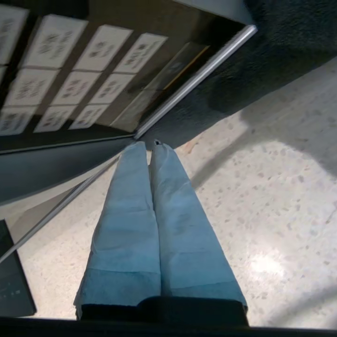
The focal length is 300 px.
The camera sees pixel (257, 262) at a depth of 8 inches.
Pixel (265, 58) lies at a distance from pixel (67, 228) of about 11 inches.
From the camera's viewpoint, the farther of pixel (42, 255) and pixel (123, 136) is pixel (42, 255).
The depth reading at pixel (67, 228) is 13 inches.
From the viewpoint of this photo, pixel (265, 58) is 6 inches away.
